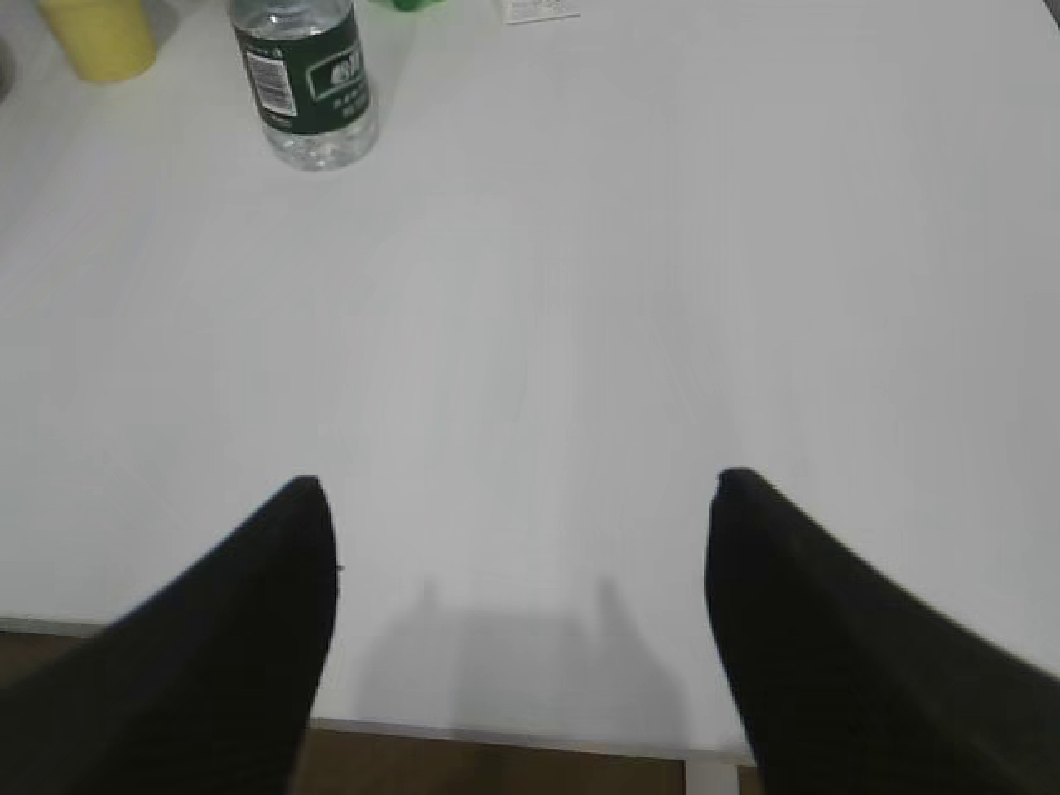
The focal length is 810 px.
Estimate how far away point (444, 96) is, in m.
0.450
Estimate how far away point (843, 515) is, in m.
0.298
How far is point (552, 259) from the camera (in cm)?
37.7
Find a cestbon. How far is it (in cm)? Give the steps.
Position in the image: (305, 81)
Edge pixels: (252, 90), (364, 68)
Apparent size = sqrt((364 - 252)^2 + (90 - 68)^2) = 114 px
True size: about 5.4 cm
Depth = focal length * true size / apparent size = 810 * 5.4 / 114 = 38.4 cm
